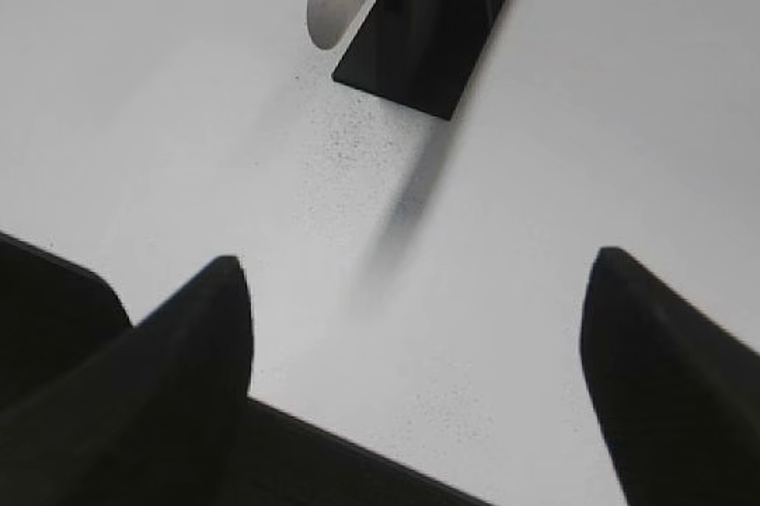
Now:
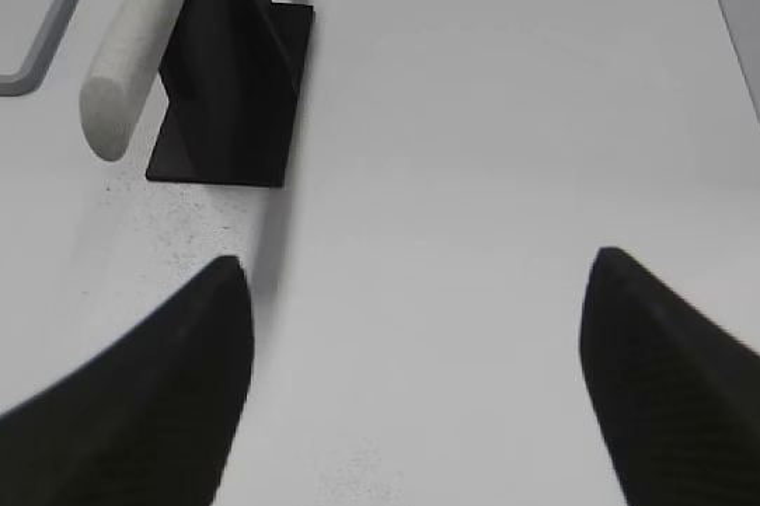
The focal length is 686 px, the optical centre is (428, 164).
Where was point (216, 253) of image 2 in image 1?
[375, 163]
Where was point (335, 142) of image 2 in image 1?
[512, 91]
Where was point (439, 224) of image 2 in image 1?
[592, 201]
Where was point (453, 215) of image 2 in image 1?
[609, 195]
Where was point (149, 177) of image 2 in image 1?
[334, 77]
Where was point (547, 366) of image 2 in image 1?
hidden
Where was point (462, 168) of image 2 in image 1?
[631, 152]
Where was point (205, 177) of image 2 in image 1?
[383, 91]
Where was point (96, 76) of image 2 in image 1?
out of view
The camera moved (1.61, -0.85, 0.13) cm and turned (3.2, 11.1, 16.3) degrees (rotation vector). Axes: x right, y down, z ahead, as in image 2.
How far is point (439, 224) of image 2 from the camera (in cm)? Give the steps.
In image 1: (592, 201)
Lens distortion: small
With the camera's turn undone = (592, 201) rotated by (-3.2, -11.1, -16.3) degrees = (467, 210)
Disparity in x = 467 - 439 = 28 px
Pixels from centre = 467 - 428 = 39 px
Depth = (focal length * move right - pixels from centre * move ahead) / disparity = (686 * 1.61 - 39 * 0.13) / 28 = (1104.46 - 5.07) / 28 = 1099.39 / 28 = 39.3 cm
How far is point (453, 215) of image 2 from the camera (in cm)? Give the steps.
In image 1: (609, 195)
Lens distortion: small
With the camera's turn undone = (609, 195) rotated by (-3.2, -11.1, -16.3) degrees = (481, 199)
Disparity in x = 481 - 453 = 28 px
Pixels from centre = 481 - 428 = 53 px
Depth = (focal length * move right - pixels from centre * move ahead) / disparity = (686 * 1.61 - 53 * 0.13) / 28 = (1104.46 - 6.89) / 28 = 1097.57 / 28 = 39.2 cm
